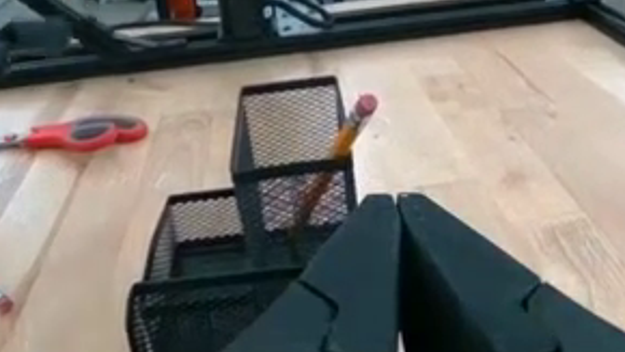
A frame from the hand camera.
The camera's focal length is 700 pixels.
Q: What depth does the camera see point [395, 163] at? Roughly is fine.
A: The camera is 504 millimeters from point [395, 163].
Q: Estimate, in the real 3D scene, the distance from point [589, 167] to point [59, 193]. Roughly is fine.
A: approx 375 millimeters
Q: camera to point [589, 167] distance pls
Roughly is fine.
A: 470 millimeters.
Q: Say the depth of point [173, 208]. Roughly is fine.
A: Point [173, 208] sits about 413 millimeters away.
Q: Looking at this photo, what's the depth of point [425, 206]? Roughly is fine.
A: I'd say 99 millimeters.
